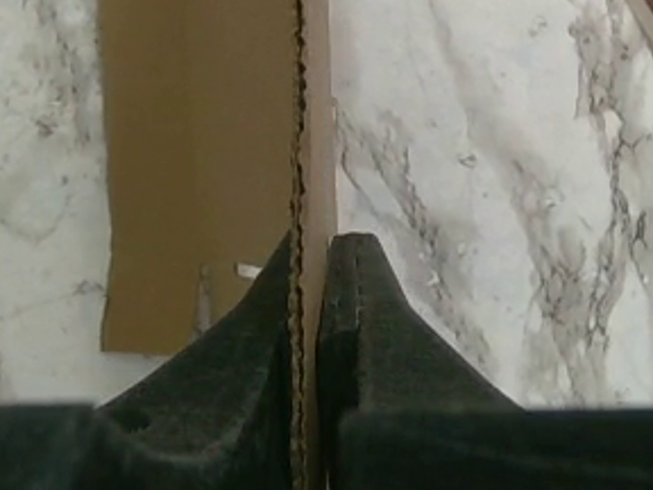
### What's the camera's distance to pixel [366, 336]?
9.8 cm

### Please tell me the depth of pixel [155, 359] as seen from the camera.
38.0 cm

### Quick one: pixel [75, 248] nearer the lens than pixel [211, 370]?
no

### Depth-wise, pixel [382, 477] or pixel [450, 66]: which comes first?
pixel [382, 477]

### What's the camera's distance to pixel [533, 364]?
41.3 cm

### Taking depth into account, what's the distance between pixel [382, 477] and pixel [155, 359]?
35.4 cm

